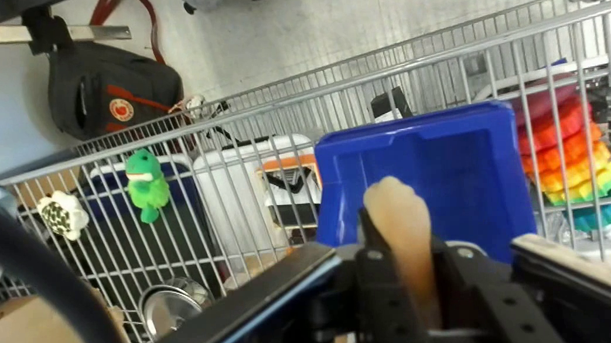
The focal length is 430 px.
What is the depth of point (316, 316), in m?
0.120
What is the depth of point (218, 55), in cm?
109.4
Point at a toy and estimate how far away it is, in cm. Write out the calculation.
Pixel: (147, 184)
Edges: (134, 153), (158, 215)
Apparent size = sqrt((158 - 134)^2 + (215 - 153)^2) = 66 px
Real size: about 7.1 cm
Depth = focal length * real size / apparent size = 430 * 7.1 / 66 = 46.3 cm
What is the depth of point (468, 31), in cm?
91.3
